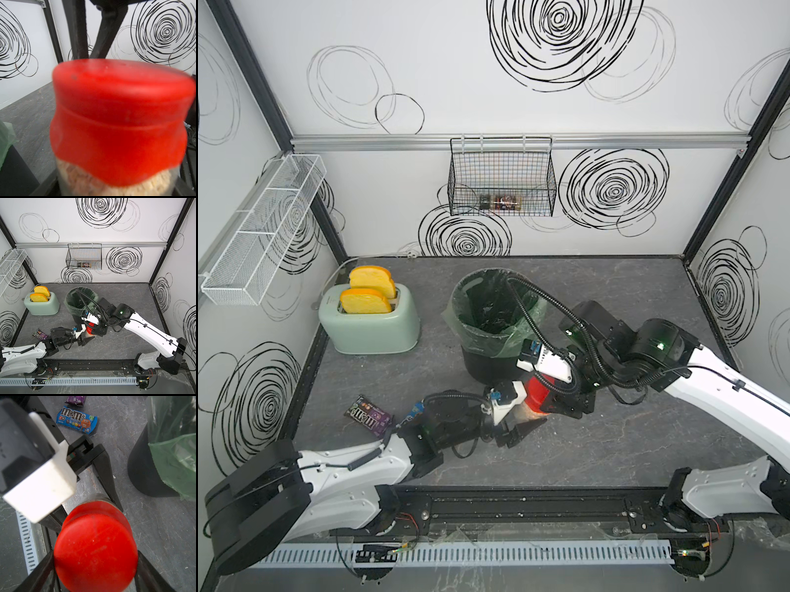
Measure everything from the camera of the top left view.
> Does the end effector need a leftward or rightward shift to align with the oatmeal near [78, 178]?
Left
